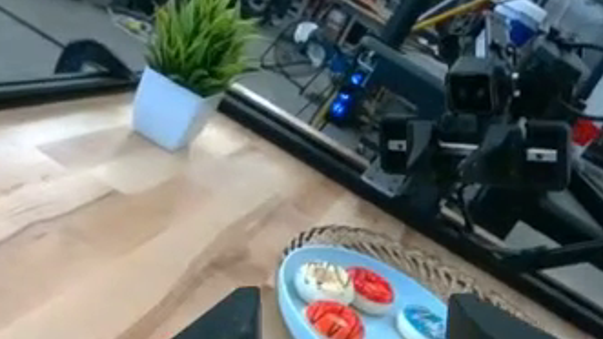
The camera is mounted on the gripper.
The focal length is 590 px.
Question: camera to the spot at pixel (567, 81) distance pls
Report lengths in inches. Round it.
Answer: 21 in.

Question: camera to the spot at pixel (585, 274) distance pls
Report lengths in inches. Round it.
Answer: 28 in.

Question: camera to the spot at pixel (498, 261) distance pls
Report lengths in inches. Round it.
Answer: 25 in.

